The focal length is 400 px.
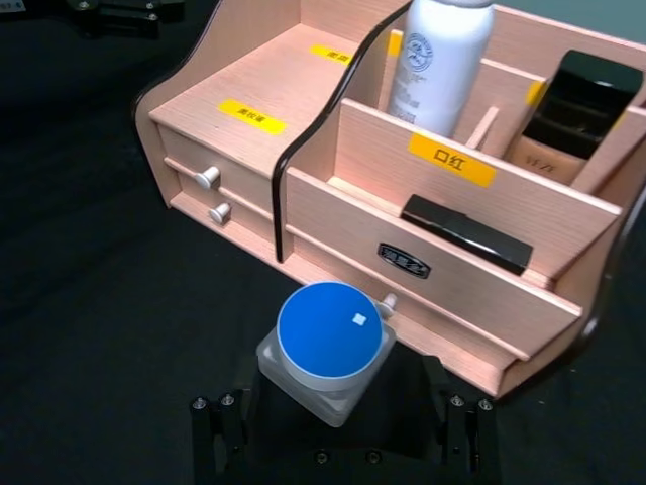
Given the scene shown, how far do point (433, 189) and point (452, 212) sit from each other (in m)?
0.018

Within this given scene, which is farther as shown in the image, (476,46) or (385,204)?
(385,204)

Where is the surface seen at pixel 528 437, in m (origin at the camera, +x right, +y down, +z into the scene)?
(0.116, 0.108, 0.219)

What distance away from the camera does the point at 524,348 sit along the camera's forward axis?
20.3 cm

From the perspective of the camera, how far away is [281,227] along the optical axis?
0.823 ft

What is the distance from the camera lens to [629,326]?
0.267 metres

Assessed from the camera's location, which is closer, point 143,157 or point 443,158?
point 443,158

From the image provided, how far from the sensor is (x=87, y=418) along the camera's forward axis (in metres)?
0.217

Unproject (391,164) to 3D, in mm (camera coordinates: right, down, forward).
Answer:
(44, -49, 246)

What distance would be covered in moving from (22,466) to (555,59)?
15.37 inches

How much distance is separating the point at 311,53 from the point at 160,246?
0.624ft

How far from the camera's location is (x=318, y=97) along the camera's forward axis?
27.7 centimetres

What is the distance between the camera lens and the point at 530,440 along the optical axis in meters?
0.218

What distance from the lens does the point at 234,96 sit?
272mm

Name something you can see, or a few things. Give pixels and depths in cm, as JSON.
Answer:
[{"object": "tiered storage box", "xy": [283, 81], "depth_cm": 28.7}, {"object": "white capped bottle", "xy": [439, 60], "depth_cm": 19.9}, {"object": "black stick", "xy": [464, 233], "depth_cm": 23.0}, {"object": "dark square bottle", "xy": [581, 100], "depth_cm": 19.3}, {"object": "round blue lid", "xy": [327, 340], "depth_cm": 19.6}]

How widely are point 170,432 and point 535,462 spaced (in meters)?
0.198

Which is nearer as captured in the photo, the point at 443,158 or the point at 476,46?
the point at 476,46

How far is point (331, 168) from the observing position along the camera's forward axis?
27.4cm
